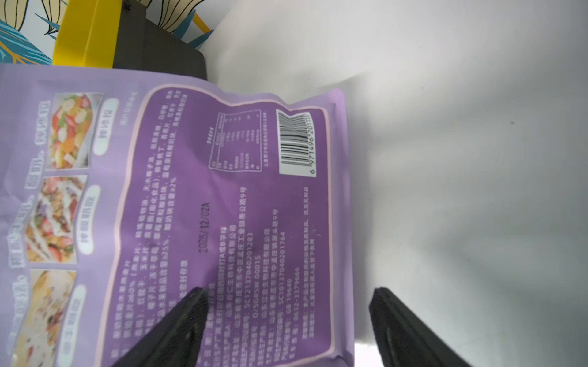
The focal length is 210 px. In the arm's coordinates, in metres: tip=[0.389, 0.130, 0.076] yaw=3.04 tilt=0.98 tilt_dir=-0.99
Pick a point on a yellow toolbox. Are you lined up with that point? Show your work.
Yellow toolbox: pixel (86, 31)
Spot straight below the gripper: (319, 288)
Error right in the image ≈ -0.253 m
Error up in the image ≈ 0.248 m
Image right, in the arm's axes = (cos(yaw), sin(yaw)) = (cos(3.04), sin(3.04)) = (-0.995, 0.101)
Image up, in the arm's axes = (-sin(yaw), cos(yaw)) = (-0.101, -0.995)
Move = error right × image right + error up × image up = -0.253 × (-0.995, 0.101) + 0.248 × (-0.101, -0.995) = (0.227, -0.272) m
New position = tip + move = (0.389, 0.130) + (0.227, -0.272) = (0.616, -0.142) m
Length of the move = √(0.227² + (-0.272)²) = 0.354 m
Lined up (within 0.02 m)? 0.354 ≥ 0.02, so no
